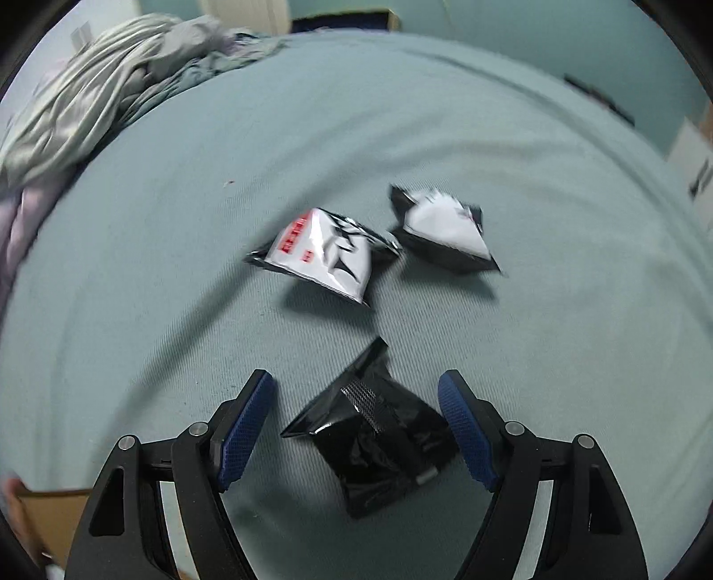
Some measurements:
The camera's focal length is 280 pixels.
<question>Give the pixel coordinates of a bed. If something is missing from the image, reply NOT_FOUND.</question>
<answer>(179, 268)</answer>
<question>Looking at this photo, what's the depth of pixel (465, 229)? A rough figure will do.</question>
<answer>About 0.12 m from the camera.</answer>
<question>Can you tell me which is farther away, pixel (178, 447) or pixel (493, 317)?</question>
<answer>Looks like pixel (493, 317).</answer>
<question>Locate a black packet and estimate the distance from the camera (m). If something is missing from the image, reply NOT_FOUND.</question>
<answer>(374, 441), 0.09 m</answer>
